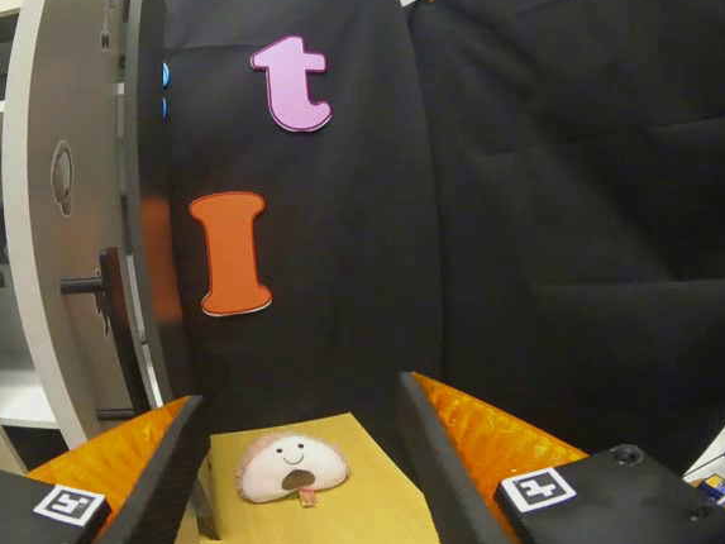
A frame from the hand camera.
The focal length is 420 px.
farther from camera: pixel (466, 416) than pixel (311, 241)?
no
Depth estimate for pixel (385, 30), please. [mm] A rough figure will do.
971 mm
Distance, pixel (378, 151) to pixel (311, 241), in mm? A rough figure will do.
318 mm
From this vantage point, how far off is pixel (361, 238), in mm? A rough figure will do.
1015 mm
